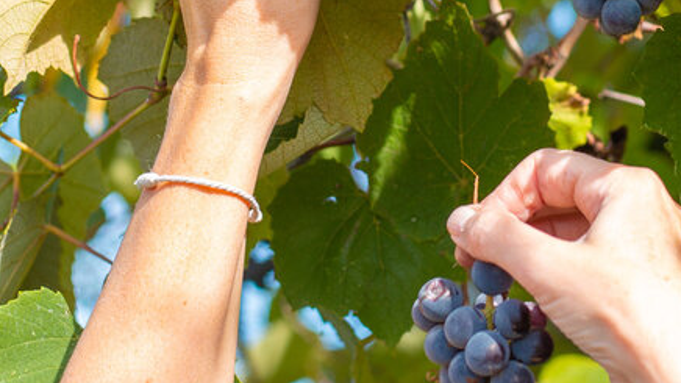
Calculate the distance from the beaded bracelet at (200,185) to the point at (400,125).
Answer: About 6 inches
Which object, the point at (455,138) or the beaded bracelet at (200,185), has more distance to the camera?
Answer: The point at (455,138)
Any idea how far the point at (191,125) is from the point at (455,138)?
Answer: About 6 inches
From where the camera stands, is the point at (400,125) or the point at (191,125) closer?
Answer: The point at (191,125)
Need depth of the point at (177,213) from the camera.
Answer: About 28 inches
